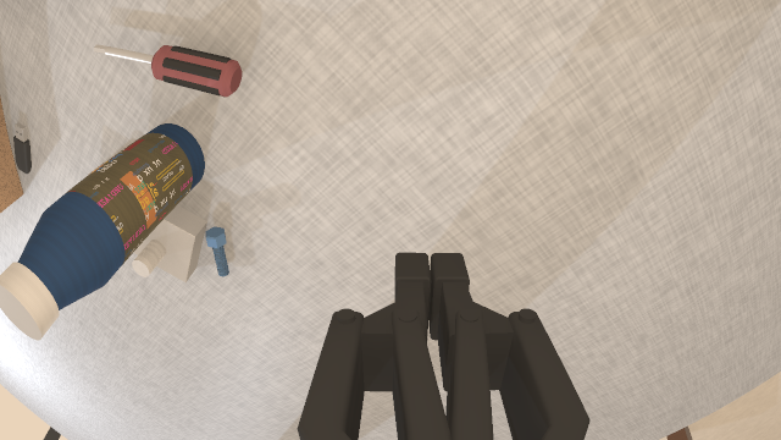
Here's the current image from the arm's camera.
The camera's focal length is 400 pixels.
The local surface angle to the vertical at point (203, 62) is 38 deg.
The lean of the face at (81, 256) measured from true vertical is 19 deg.
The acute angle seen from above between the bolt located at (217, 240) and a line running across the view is 86 deg.
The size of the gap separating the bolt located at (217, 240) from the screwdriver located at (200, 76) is 0.091 metres.
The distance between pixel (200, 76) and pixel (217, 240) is 0.105 metres.
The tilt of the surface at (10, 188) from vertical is 0 deg.
